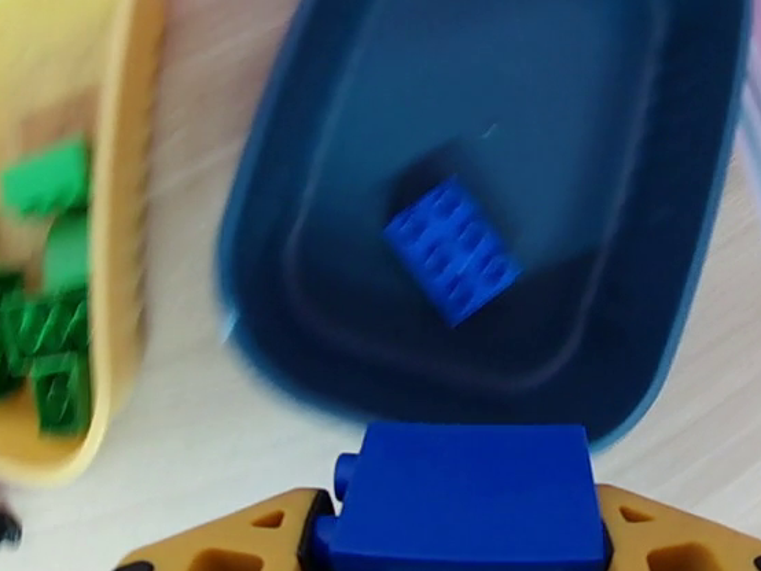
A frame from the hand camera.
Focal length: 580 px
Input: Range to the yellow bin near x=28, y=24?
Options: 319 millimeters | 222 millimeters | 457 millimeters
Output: 222 millimeters
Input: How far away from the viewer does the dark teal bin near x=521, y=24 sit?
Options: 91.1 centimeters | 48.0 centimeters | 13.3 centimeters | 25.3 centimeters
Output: 25.3 centimeters
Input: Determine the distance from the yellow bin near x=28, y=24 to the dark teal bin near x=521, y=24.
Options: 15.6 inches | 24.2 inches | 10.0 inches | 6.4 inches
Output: 10.0 inches
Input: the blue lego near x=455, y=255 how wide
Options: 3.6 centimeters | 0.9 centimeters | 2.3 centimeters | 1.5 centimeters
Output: 3.6 centimeters
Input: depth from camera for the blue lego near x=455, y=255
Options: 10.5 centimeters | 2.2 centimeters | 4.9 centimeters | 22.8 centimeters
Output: 22.8 centimeters
